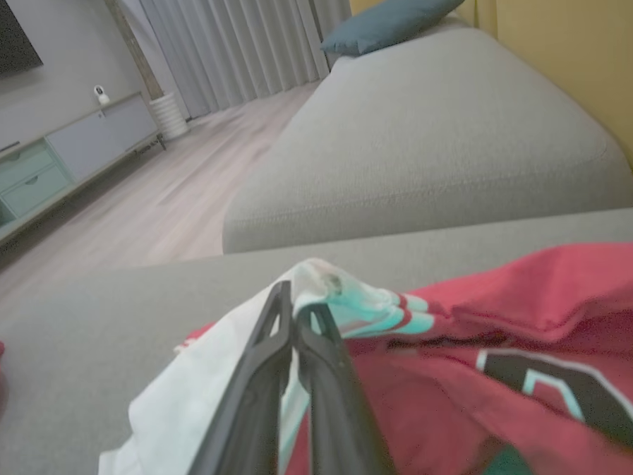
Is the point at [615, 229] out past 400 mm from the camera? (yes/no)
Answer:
no
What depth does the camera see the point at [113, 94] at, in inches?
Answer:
116.0 in
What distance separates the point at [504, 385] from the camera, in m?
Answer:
0.122 m
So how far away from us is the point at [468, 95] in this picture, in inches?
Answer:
24.2 in
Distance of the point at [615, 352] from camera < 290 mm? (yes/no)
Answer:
yes
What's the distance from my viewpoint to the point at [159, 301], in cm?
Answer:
32.9 cm
